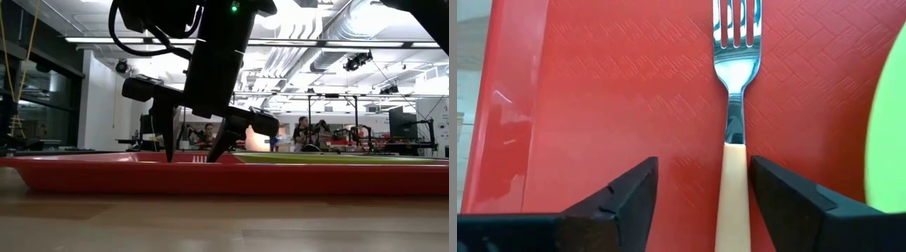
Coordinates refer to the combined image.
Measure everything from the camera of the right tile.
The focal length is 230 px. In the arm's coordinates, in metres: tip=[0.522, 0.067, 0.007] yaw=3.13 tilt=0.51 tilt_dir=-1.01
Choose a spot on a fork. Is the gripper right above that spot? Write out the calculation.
Fork: at (735, 83)
Going straight down, the gripper lands at: (712, 163)
Error right in the picture ≈ 0.013 m
Error up in the picture ≈ 0.040 m
Picture right, in the arm's axes = (cos(yaw), sin(yaw)) = (cos(3.13), sin(3.13)) = (-1.000, 0.012)
Picture up, in the arm's axes = (-sin(yaw), cos(yaw)) = (-0.012, -1.000)
Move = error right × picture right + error up × picture up = 0.013 × (-1.000, 0.012) + 0.040 × (-0.012, -1.000) = (-0.013, -0.040) m
Target = tip + move = (0.522, 0.067) + (-0.013, -0.040) = (0.509, 0.027) m
Distance to move = √((-0.013)² + (-0.040)²) = 0.042 m
Lined up (within 0.02 m)? 0.042 ≥ 0.02, so no
